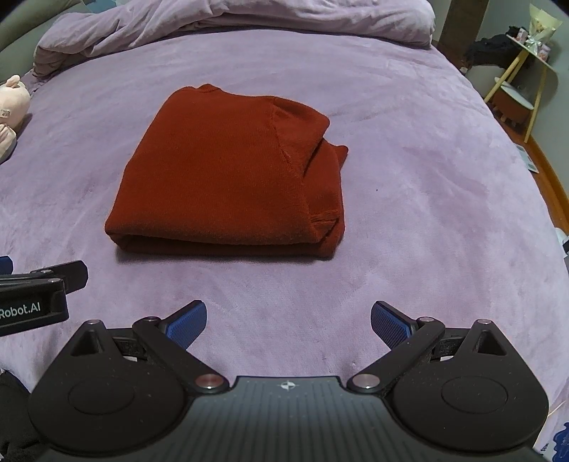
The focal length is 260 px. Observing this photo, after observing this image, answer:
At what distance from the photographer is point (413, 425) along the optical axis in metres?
0.039

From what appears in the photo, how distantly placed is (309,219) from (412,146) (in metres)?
0.239

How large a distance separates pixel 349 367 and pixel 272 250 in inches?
4.93

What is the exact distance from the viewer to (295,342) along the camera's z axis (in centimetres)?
20.8

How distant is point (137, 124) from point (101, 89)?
11.73 inches

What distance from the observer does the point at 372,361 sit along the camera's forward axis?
0.197 metres

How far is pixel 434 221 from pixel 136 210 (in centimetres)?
31.8

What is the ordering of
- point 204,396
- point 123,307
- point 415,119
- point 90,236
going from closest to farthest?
point 204,396 < point 123,307 < point 90,236 < point 415,119

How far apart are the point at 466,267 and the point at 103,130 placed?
59.1 cm

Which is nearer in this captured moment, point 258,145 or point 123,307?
point 123,307

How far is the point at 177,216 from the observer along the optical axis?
0.222m

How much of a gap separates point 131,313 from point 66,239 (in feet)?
0.512

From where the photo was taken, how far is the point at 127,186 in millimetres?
229

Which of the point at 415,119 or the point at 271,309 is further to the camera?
the point at 415,119

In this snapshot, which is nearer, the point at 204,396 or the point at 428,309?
the point at 204,396

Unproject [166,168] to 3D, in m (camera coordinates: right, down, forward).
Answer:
(-0.123, -0.073, 0.240)

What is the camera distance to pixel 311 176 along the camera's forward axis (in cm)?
25.8

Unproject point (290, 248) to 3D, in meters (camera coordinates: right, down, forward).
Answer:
(0.002, 0.007, 0.246)

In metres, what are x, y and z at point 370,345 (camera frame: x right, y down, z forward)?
(0.070, 0.089, 0.205)

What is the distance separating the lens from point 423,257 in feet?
0.819

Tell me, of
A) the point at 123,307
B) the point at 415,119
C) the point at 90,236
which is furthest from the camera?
the point at 415,119

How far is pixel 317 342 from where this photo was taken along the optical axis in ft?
0.681

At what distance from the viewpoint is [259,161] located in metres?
0.252
